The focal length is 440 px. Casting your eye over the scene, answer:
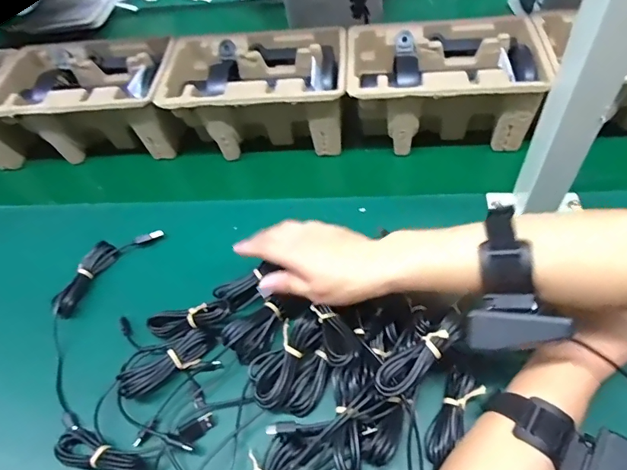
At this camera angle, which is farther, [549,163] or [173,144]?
[173,144]

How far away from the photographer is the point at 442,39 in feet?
1.848

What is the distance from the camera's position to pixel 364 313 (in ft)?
1.350

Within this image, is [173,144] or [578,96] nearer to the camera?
[578,96]

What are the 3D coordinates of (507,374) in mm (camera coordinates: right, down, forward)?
(172, 123, 384)

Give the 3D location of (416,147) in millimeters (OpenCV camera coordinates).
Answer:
(138, -116, 585)

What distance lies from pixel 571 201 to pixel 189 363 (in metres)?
0.442

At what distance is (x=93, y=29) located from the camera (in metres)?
0.857

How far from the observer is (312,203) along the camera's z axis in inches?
21.85

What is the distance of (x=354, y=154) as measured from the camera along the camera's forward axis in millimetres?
592

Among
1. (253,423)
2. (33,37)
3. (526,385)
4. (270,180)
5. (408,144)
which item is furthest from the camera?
(33,37)

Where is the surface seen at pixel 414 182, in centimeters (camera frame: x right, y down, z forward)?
(13.8, -7.1, 59.6)

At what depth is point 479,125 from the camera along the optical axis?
1.883 ft

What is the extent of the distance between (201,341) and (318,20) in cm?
53.7

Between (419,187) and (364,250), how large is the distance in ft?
0.884

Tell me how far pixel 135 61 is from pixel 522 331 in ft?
1.851

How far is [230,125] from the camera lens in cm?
56.0

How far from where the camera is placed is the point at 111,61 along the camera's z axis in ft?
2.074

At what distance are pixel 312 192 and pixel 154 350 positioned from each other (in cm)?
28.7

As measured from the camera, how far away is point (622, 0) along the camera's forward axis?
1.009 ft

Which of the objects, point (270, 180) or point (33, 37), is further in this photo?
point (33, 37)

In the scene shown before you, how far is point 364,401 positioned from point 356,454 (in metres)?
0.040

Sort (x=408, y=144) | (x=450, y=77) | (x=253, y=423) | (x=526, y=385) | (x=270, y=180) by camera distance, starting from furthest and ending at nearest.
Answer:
1. (x=270, y=180)
2. (x=408, y=144)
3. (x=450, y=77)
4. (x=253, y=423)
5. (x=526, y=385)
